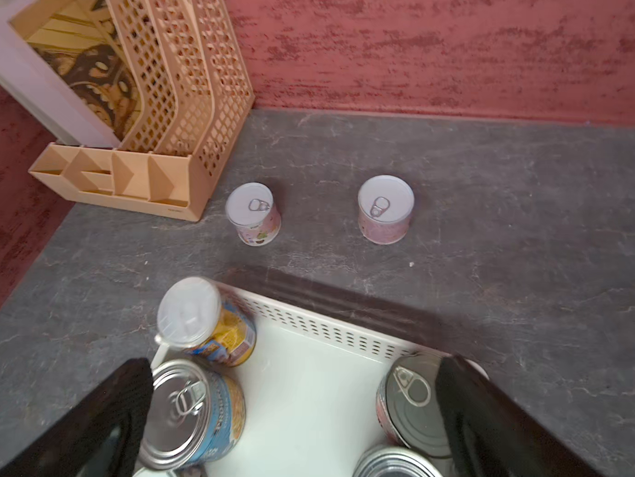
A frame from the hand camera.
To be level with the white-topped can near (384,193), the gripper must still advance 34 centimeters.
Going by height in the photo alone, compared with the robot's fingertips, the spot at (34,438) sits lower.
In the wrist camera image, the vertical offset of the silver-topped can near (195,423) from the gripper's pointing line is 22 centimeters down.
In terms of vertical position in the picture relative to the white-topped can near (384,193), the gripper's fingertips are further down.
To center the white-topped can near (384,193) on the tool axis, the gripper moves 13 centimeters to the right and 10 centimeters down.
